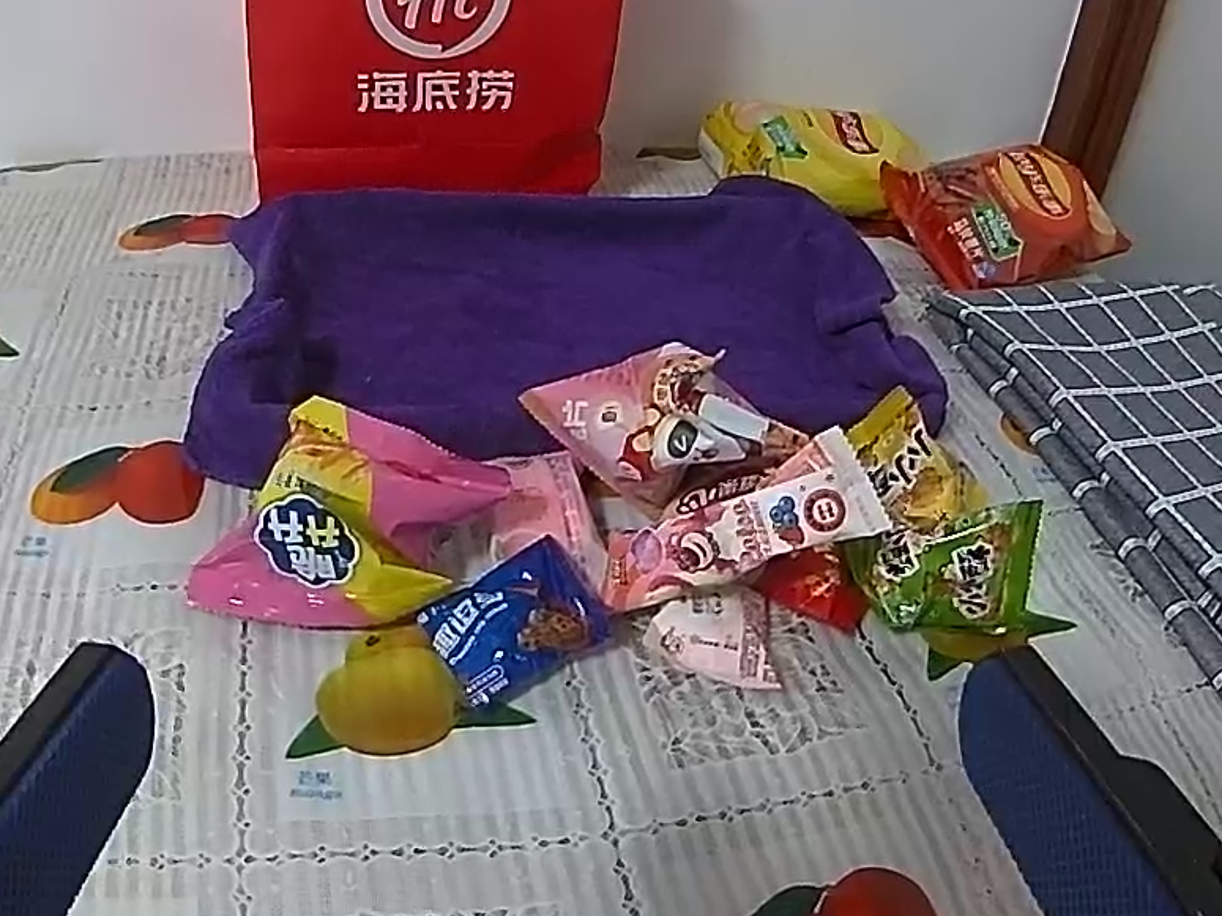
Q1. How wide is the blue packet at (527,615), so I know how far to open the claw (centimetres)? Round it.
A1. 6 cm

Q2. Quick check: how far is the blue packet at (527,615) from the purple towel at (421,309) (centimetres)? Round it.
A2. 23 cm

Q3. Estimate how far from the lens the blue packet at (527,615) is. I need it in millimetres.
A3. 346 mm

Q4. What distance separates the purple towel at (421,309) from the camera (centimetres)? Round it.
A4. 52 cm

